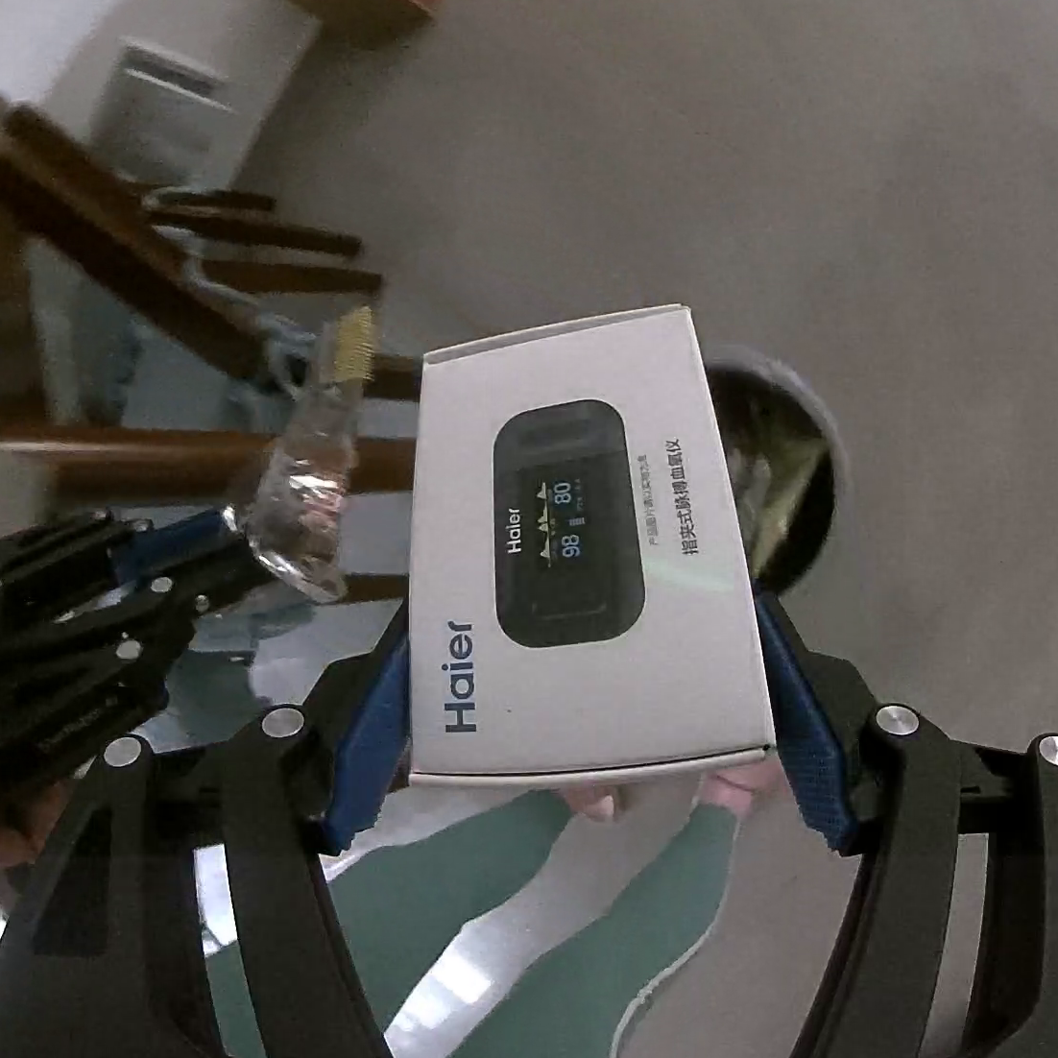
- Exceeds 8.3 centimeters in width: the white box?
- no
